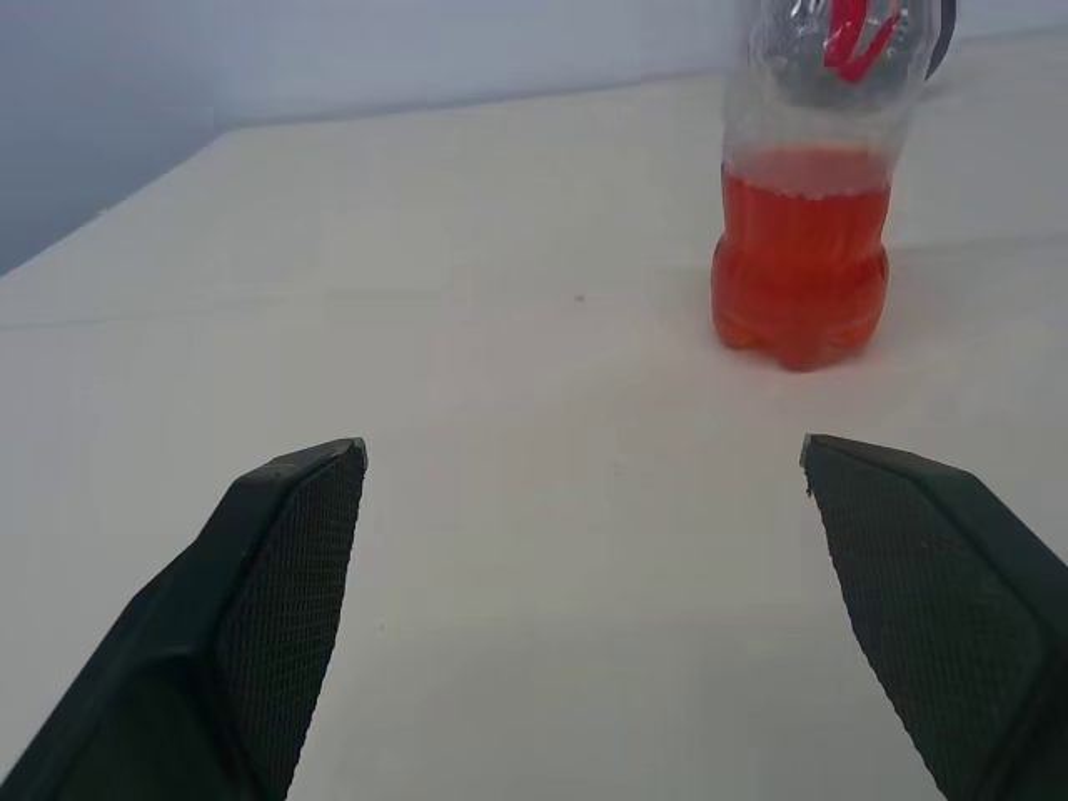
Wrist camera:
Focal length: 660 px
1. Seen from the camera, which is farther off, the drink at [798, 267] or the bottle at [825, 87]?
the drink
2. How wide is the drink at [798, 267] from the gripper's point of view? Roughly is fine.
6 cm
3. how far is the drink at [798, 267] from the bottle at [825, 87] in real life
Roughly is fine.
5 cm
